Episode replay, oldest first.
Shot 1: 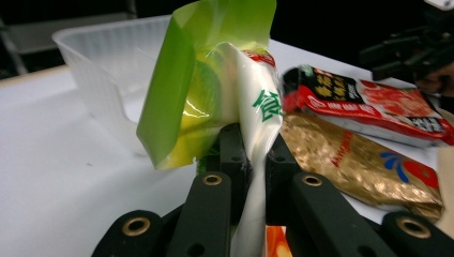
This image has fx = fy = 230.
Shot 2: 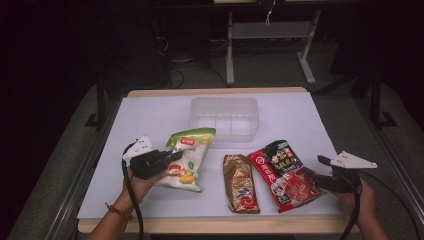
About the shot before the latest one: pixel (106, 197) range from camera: 206 millimeters
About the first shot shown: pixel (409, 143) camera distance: 305 millimeters
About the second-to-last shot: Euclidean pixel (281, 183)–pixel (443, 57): 407 millimeters
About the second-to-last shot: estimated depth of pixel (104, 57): 295 millimeters
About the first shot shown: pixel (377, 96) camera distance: 350 millimeters
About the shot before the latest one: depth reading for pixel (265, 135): 92 millimeters
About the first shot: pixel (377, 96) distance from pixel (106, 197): 381 millimeters
